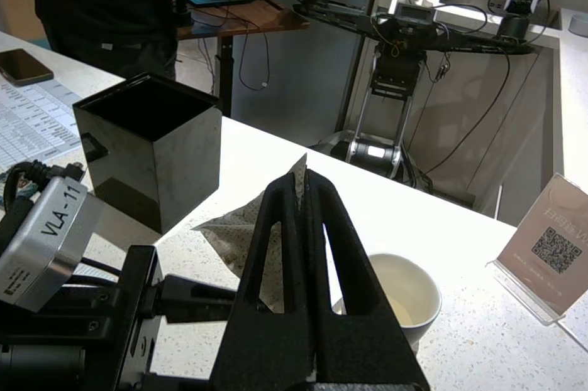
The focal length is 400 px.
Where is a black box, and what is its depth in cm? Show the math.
Pixel: (148, 122)
Edge pixels: (137, 76), (175, 224)
Apparent size = sqrt((175 - 137)**2 + (224 - 76)**2) = 153 px
Physical size ~ 21.5 cm
Depth = focal length * physical size / apparent size = 400 * 21.5 / 153 = 56.2 cm
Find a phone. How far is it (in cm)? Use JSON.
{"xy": [22, 69], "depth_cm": 84.9}
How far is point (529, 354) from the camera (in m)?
0.454
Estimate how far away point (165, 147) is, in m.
0.468
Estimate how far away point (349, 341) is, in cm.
7.5
